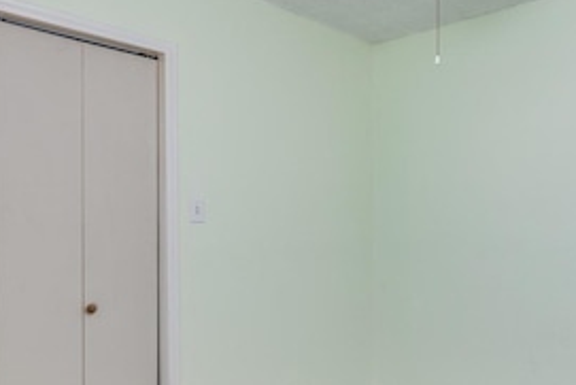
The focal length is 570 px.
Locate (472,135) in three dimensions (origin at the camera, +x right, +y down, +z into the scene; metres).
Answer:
(1.01, -0.32, 3.03)

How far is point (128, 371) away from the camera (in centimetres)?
268

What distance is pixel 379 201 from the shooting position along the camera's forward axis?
3.57 meters

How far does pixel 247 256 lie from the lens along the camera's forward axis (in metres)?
2.99

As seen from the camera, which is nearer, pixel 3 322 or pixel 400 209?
pixel 3 322

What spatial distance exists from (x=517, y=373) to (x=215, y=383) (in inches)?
59.5

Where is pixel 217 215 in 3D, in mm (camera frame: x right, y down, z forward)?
(-303, 129, 2919)

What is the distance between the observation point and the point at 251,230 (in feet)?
9.93

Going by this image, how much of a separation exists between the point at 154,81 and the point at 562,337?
2.24 m

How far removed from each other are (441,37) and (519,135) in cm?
79

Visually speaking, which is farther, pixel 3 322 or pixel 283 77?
pixel 283 77

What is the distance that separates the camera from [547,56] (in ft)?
8.88

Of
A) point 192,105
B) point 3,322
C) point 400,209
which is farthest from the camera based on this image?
point 400,209

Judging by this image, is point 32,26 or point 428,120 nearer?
point 32,26

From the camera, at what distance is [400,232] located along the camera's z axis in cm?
341

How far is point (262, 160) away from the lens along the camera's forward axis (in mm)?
3099

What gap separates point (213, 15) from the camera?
2996 mm

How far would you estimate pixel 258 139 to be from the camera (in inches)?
122

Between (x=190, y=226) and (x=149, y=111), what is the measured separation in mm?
532

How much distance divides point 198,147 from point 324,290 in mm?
1046

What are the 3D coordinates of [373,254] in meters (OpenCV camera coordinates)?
(0.55, 0.39, 3.57)

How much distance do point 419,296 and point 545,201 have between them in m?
0.98

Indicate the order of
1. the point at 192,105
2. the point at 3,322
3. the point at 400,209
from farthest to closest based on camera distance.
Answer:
the point at 400,209, the point at 192,105, the point at 3,322
